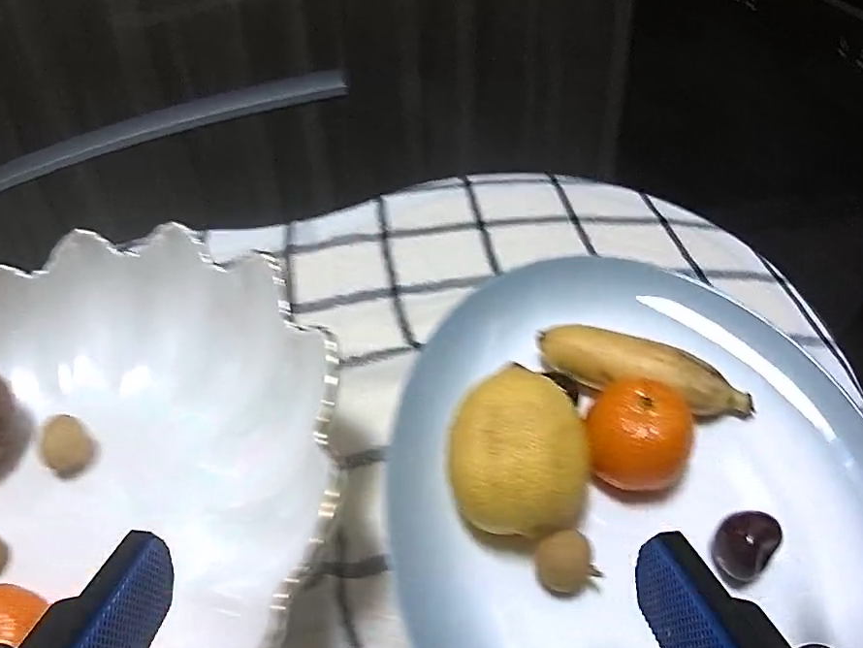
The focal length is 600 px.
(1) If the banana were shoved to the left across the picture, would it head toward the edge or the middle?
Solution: the middle
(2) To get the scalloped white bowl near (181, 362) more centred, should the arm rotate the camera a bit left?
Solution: yes
